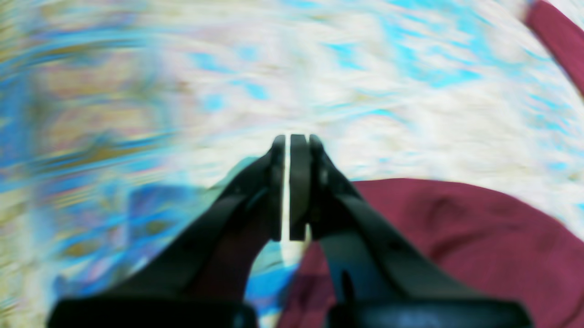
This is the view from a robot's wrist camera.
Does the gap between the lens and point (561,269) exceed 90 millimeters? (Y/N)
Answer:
Y
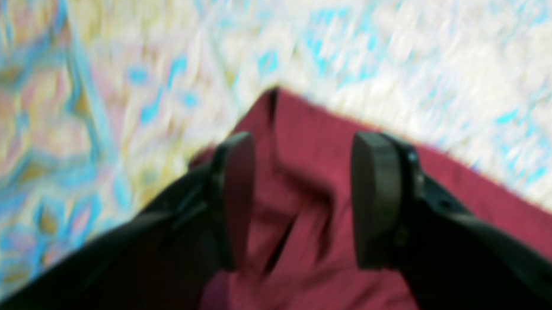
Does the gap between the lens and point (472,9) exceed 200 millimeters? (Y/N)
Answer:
Y
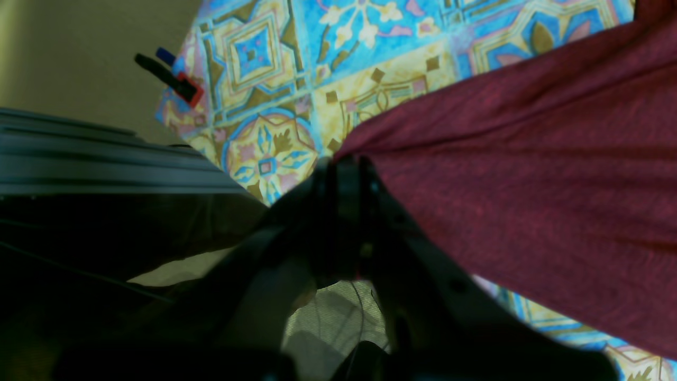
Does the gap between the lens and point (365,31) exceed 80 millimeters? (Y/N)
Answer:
Y
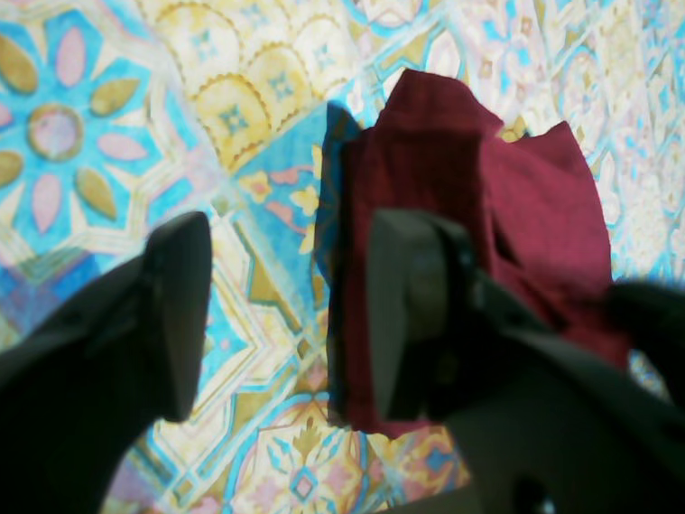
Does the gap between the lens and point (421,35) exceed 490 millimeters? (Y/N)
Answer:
N
